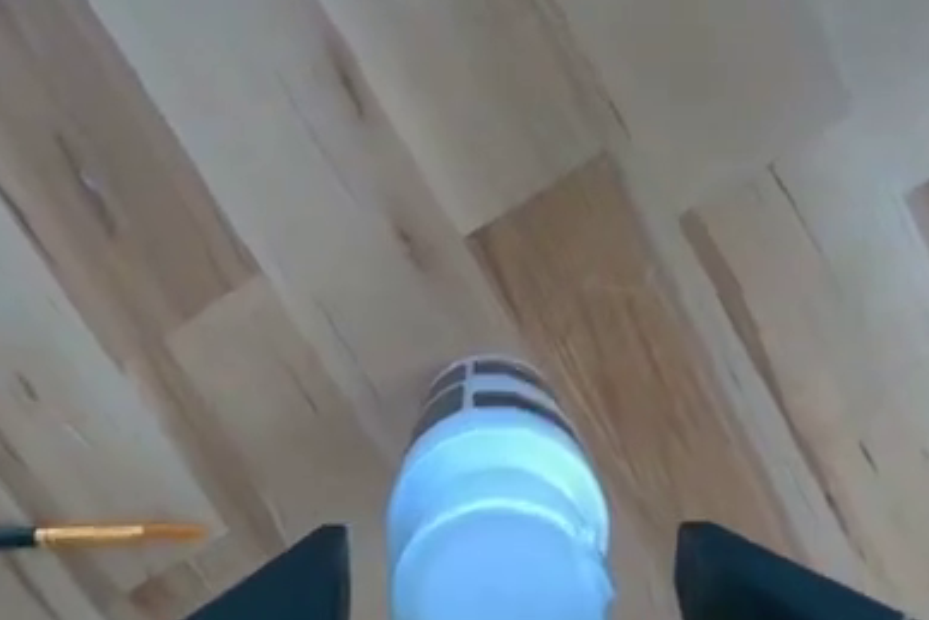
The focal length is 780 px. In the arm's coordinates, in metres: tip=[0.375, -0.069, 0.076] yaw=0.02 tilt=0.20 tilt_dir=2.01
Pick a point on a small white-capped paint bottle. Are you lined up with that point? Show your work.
Small white-capped paint bottle: pixel (498, 551)
Where the gripper would land: (530, 549)
Error right in the picture ~ -0.004 m
Error up in the picture ~ 0.004 m
Picture right, in the arm's axes = (cos(yaw), sin(yaw)) = (cos(0.02), sin(0.02)) = (1.000, 0.020)
Picture up, in the arm's axes = (-sin(yaw), cos(yaw)) = (-0.020, 1.000)
Move = error right * picture right + error up * picture up = -0.004 * (1.000, 0.020) + 0.004 * (-0.020, 1.000) = (-0.004, 0.004) m
New position = tip + move = (0.375, -0.069) + (-0.004, 0.004) = (0.371, -0.065) m
Distance to move = sqrt((-0.004)**2 + 0.004**2) = 0.006 m
Lined up (within 0.02 m)? 0.006 < 0.02, so yes
